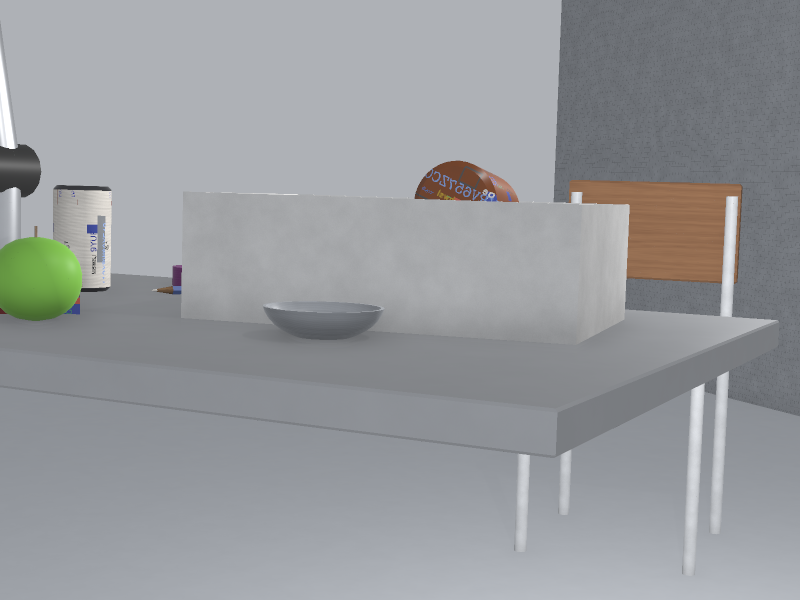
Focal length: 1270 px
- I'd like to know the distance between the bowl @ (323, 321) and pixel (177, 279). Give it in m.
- approximately 0.59 m
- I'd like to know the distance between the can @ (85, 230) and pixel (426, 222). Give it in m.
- approximately 0.51 m
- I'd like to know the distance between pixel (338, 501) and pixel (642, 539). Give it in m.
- approximately 0.79 m
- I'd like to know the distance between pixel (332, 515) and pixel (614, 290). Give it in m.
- approximately 2.01 m
